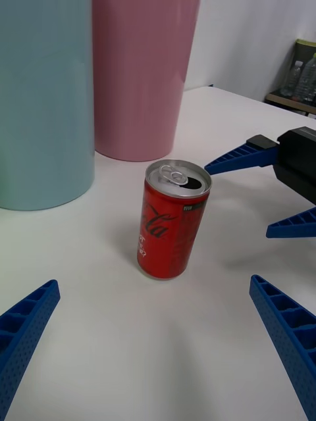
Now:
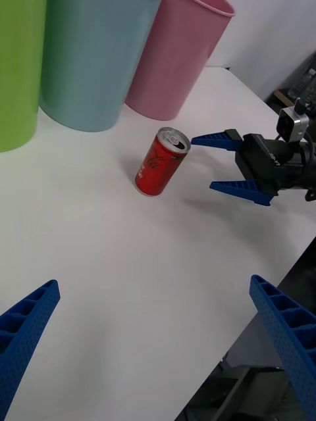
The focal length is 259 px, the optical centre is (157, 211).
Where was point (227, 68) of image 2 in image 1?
[210, 85]
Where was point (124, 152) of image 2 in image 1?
[111, 219]
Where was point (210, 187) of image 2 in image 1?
[267, 235]
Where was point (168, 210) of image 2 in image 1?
[206, 293]
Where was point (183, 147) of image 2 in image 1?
[199, 185]
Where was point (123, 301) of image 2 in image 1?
out of view
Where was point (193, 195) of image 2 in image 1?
[236, 249]
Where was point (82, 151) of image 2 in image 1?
[46, 240]
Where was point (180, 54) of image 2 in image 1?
[148, 64]
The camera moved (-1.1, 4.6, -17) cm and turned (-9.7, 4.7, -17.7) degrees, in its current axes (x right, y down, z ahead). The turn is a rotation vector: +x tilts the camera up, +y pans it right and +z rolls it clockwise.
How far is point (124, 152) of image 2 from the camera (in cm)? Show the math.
Match in image 1: (111, 219)
Lens distortion: small
Corrected for the turn = (111, 219) rotated by (9.7, -4.7, 17.7) degrees = (95, 157)
Shift in x = 95 - 124 = -29 px
Pixels from centre = 95 - 157 = -62 px
Depth = (focal length · move right - pixels from centre · move ahead) / shift = (259 · (-1.1) - (-62) · (-17)) / (-29) = (-284.9 - 1054) / (-29) = -1338.9 / (-29) = 46.2 cm
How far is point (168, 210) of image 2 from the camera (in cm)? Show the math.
Match in image 1: (206, 293)
Lens distortion: small
Corrected for the turn = (206, 293) rotated by (9.7, -4.7, 17.7) degrees = (164, 254)
Shift in y = 254 - 210 = 44 px
Pixels from centre = 254 - 211 = 43 px
Depth = (focal length · move down - pixels from centre · move ahead) / shift = (259 · 4.6 - 43 · (-17)) / 44 = (1191.4 - (-731)) / 44 = 1922.4 / 44 = 43.7 cm
